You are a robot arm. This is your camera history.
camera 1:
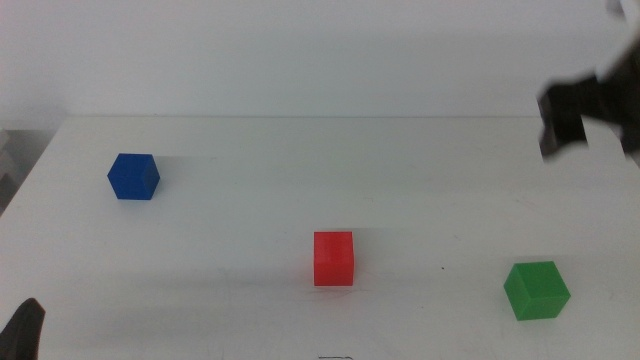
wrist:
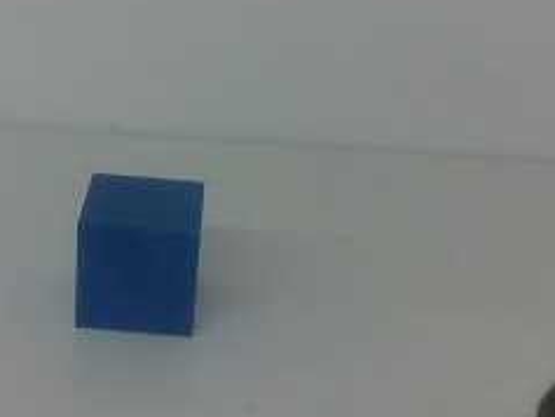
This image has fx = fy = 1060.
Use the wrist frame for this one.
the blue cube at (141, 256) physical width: 5.0 cm
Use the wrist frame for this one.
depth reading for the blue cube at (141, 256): 44.2 cm
